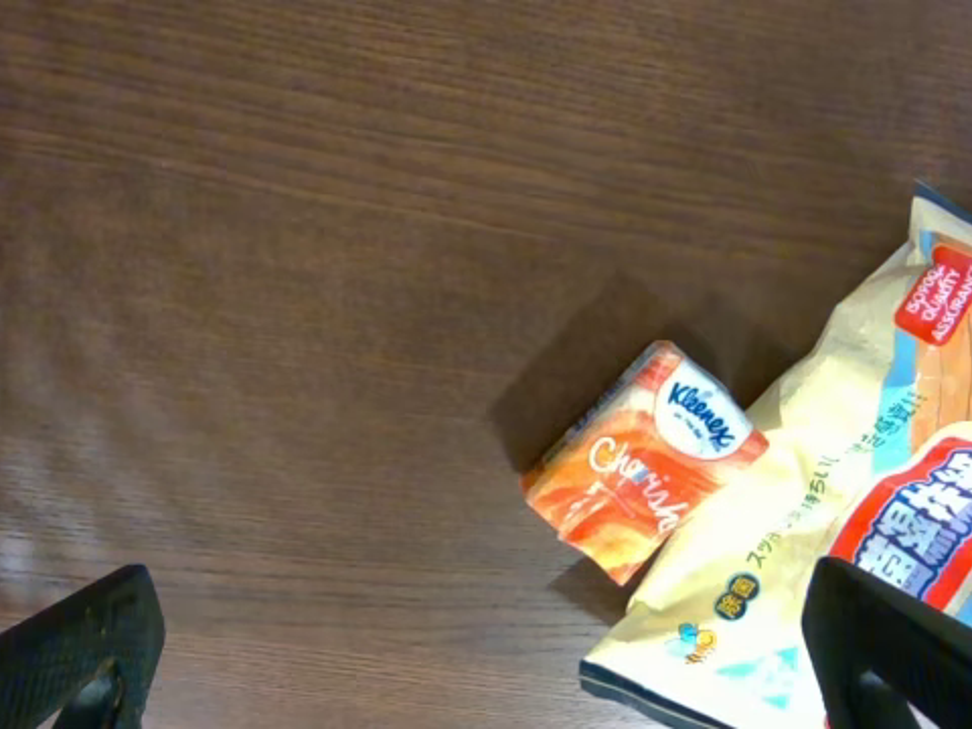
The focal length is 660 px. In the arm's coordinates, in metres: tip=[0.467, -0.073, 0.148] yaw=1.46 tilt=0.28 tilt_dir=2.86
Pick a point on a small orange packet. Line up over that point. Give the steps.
Small orange packet: at (663, 442)
Where the gripper would land: (464, 380)
Offset right in the image ≈ 0.067 m
Offset up in the image ≈ -0.015 m
Image right, in the arm's axes = (cos(yaw), sin(yaw)) = (cos(1.46), sin(1.46)) = (0.111, 0.994)
Image up, in the arm's axes = (-sin(yaw), cos(yaw)) = (-0.994, 0.111)
Move = offset right × image right + offset up × image up = 0.067 × (0.111, 0.994) + (-0.015) × (-0.994, 0.111) = (0.022, 0.065) m
New position = tip + move = (0.467, -0.073) + (0.022, 0.065) = (0.489, -0.008) m
Length of the move = √(0.022² + 0.065²) = 0.069 m
Lined up before moving (within 0.02 m)? 0.069 ≥ 0.02, so no
